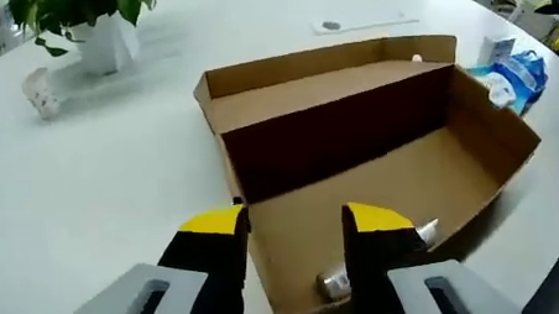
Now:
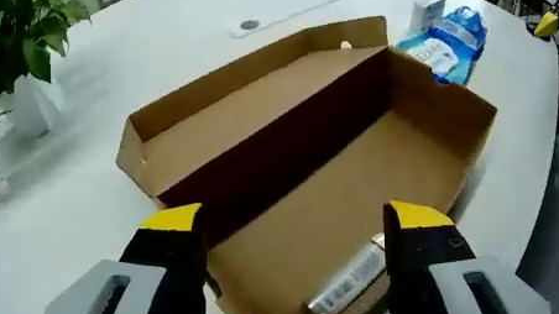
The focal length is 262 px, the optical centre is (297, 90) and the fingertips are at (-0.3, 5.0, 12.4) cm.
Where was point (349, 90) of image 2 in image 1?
[410, 96]
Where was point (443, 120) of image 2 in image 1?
[490, 144]
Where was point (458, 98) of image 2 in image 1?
[507, 122]
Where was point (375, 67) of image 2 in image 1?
[438, 83]
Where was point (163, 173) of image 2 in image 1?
[227, 121]
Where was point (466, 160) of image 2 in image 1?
[503, 181]
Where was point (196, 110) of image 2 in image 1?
[268, 84]
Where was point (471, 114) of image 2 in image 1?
[516, 139]
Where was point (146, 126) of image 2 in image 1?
[218, 86]
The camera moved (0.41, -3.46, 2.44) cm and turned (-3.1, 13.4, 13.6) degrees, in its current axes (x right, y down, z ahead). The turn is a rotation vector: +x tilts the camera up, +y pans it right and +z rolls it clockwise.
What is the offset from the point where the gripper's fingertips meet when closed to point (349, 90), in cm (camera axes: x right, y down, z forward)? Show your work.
In image 1: (410, 96)
Lens distortion: too large to triangulate
Estimated depth ≈ 27.6 cm
Right of the camera = (x - centre x) × depth / focal length = (349 - 297) × 27.6 / 262 = 5.5 cm
Down from the camera = (y - centre y) × depth / focal length = (90 - 90) × 27.6 / 262 = 0.0 cm
From the fingertips = (right, down, depth) - fingertips = (5.5, 0.0, 27.6) - (-0.3, 5.0, 12.4) = (5.8, -5.0, 15.2) cm
Would closing now pinch that exact spot? no
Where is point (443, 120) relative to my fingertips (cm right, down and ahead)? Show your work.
In image 1: (490, 144)
Lens distortion: too large to triangulate
Estimated depth ≈ 27.6 cm
Right of the camera ≈ 17.4 cm
Down from the camera ≈ 3.5 cm
From the fingertips = (right, down, depth) - fingertips = (17.4, 3.5, 27.6) - (-0.3, 5.0, 12.4) = (17.7, -1.5, 15.2) cm
Would closing now pinch that exact spot? no
